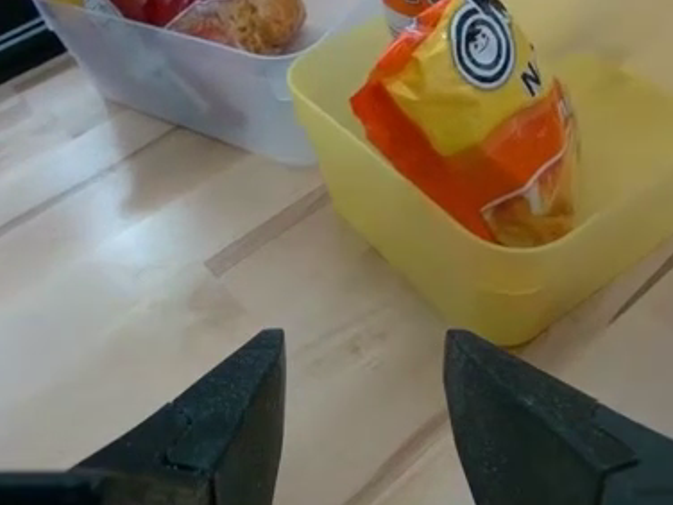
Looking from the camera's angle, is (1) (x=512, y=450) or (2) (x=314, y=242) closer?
(1) (x=512, y=450)

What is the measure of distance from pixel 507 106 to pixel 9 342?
0.707 feet

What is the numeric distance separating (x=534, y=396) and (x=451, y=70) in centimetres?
10.9

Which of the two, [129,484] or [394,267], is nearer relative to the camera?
[129,484]

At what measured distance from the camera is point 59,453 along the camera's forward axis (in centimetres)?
20.4

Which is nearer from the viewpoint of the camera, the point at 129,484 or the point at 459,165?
the point at 129,484

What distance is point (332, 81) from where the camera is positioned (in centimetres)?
22.6

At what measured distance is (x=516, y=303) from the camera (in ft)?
0.590

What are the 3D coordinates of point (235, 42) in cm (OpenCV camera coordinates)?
(-5.1, -10.6, 29.0)

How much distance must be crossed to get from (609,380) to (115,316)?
0.190 meters

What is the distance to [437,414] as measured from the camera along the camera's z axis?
0.198m

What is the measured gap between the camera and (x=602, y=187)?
0.827ft

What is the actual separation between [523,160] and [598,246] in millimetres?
36

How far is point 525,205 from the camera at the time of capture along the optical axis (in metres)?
0.187

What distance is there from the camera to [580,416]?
2.83 inches

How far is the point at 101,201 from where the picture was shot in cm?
28.6

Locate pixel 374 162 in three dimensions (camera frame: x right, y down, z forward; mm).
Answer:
(12, -29, 188)

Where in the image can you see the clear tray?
(192, 68)
